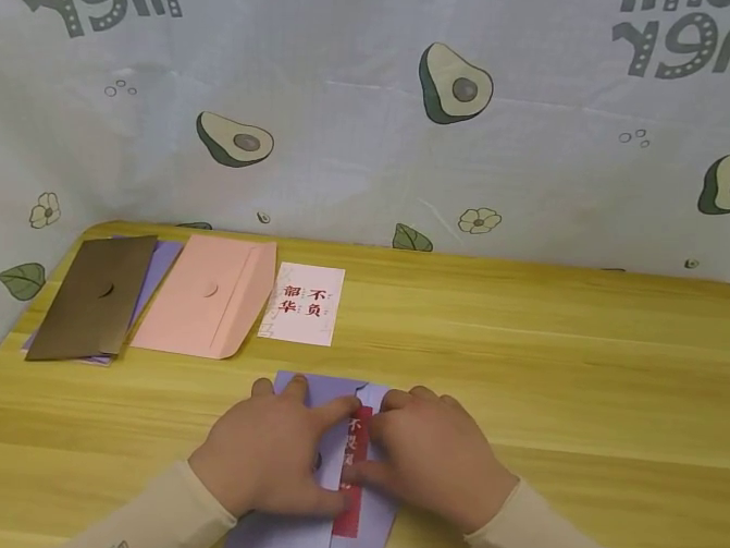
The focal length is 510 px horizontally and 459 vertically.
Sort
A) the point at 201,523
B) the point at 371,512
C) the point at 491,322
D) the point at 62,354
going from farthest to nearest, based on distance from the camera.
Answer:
1. the point at 491,322
2. the point at 62,354
3. the point at 371,512
4. the point at 201,523

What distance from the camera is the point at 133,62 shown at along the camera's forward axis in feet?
1.784

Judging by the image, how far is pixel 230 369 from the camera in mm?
596

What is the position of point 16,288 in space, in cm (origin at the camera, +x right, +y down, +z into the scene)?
(-42.2, 1.9, 60.1)

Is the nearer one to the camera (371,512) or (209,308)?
(371,512)

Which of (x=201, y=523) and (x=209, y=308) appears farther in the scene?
(x=209, y=308)

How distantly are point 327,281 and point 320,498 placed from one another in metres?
0.323

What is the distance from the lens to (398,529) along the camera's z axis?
1.617ft

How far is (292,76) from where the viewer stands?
0.547 m

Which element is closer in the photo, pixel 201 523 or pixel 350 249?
pixel 201 523

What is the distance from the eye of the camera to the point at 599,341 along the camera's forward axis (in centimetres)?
67.8

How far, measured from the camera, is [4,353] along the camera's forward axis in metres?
0.581

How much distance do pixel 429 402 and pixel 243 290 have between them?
0.310 m

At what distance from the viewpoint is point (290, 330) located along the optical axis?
642mm

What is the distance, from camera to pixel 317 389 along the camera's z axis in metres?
0.585

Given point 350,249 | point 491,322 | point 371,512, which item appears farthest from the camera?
point 350,249

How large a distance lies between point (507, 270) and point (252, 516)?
0.488m

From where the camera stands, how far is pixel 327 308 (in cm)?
67.7

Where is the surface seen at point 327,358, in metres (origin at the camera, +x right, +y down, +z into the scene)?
(-0.047, 0.113, 0.623)

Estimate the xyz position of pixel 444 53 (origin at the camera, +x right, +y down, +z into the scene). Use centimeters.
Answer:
(8.5, -26.1, 52.8)

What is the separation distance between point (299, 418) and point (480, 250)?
0.406 metres

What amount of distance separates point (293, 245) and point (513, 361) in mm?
350

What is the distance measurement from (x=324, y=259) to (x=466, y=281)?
20.6 cm
